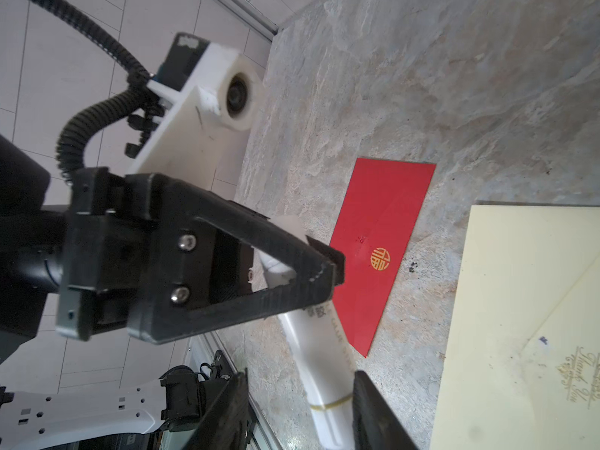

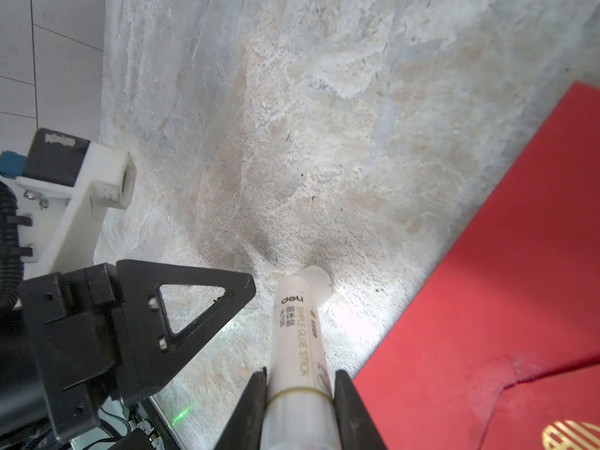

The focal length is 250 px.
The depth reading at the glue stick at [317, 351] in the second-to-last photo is 0.100 m.
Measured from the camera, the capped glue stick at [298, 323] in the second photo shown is 0.109 m away.
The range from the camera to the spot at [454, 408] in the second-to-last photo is 0.219 m.
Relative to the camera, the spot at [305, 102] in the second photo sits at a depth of 0.163 m.
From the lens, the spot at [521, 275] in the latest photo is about 0.112 m away.
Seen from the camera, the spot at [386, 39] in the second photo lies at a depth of 0.135 m.
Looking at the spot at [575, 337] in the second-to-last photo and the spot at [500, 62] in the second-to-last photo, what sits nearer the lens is the spot at [575, 337] in the second-to-last photo.
